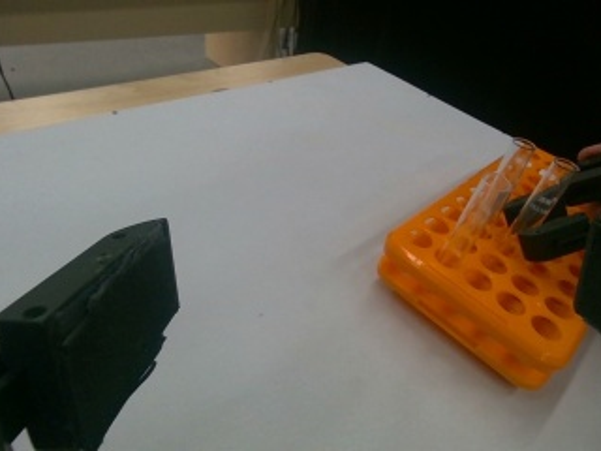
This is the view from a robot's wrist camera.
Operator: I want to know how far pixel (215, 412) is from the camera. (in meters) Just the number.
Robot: 0.216
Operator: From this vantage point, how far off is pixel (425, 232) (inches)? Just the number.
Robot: 10.7
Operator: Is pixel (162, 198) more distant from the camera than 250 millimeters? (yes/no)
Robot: yes
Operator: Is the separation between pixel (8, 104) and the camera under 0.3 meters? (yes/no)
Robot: no
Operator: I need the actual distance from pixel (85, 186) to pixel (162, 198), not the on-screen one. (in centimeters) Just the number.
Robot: 6.0
